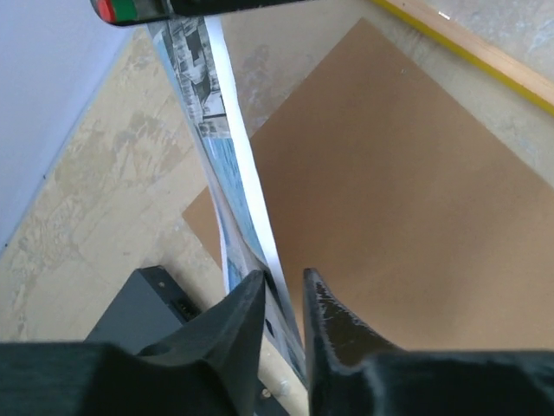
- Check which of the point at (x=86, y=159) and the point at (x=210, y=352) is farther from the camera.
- the point at (x=86, y=159)
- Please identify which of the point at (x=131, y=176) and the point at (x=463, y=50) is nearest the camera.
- the point at (x=463, y=50)
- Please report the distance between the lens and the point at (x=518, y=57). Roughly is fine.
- roughly 32cm
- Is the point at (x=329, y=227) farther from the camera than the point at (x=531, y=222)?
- yes
